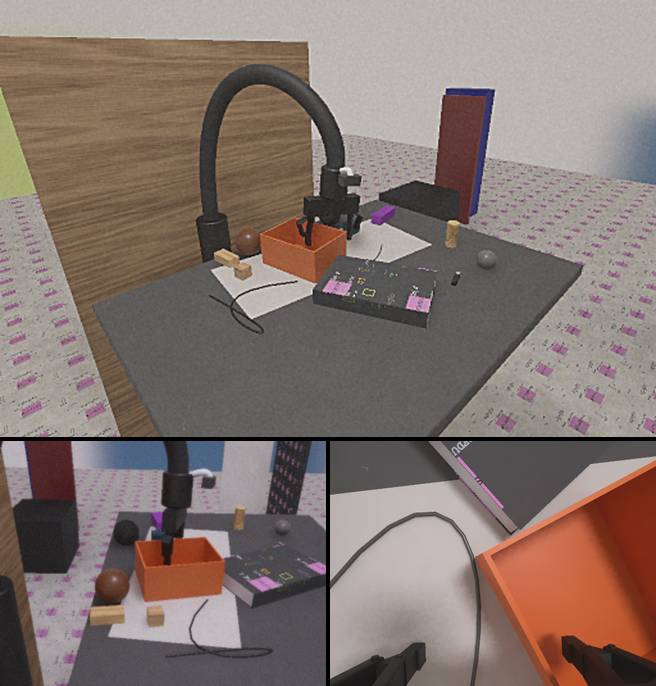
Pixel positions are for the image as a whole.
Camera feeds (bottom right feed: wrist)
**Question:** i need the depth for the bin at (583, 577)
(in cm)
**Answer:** Approximately 19.2 cm.

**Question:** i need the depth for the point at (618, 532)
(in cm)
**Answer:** Approximately 18.4 cm.

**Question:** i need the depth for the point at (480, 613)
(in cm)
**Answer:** Approximately 18.0 cm.

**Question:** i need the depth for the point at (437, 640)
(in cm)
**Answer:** Approximately 17.9 cm.

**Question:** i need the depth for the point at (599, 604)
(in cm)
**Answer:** Approximately 19.4 cm.

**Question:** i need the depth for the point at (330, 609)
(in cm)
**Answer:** Approximately 16.8 cm.

